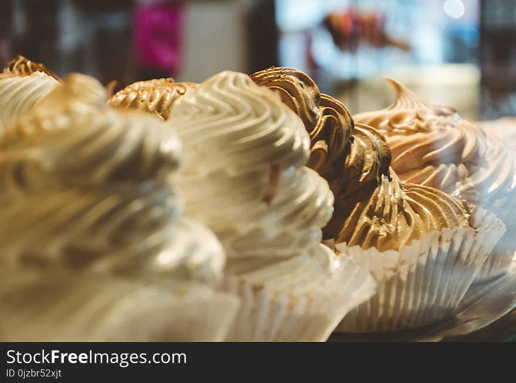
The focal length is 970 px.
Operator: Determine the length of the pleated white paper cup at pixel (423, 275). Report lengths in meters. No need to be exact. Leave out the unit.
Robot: 0.08
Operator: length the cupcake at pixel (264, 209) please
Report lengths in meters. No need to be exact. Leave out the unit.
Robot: 0.10
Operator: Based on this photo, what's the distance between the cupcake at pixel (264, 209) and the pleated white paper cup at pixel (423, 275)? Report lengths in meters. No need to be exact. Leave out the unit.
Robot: 0.11
